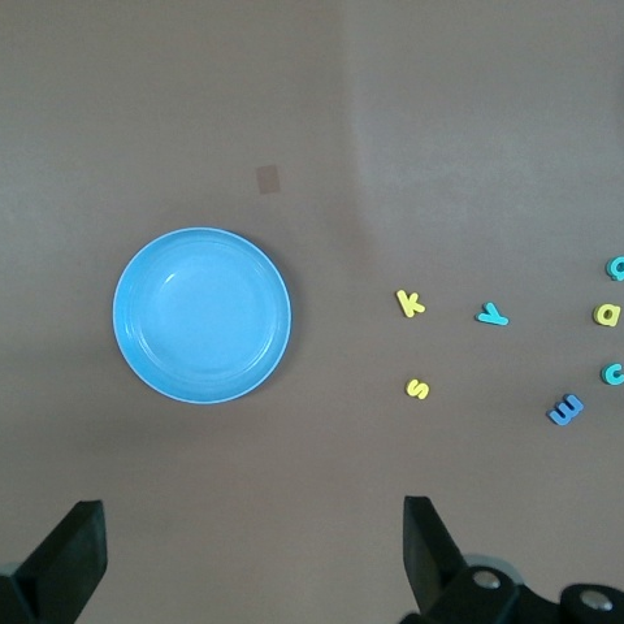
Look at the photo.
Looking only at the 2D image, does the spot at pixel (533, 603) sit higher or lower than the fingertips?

Lower

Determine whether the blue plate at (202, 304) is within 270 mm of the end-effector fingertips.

No

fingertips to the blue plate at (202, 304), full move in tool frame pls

Left: 89 mm, up: 41 mm, forward: 416 mm

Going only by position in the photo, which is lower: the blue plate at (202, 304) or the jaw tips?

The jaw tips

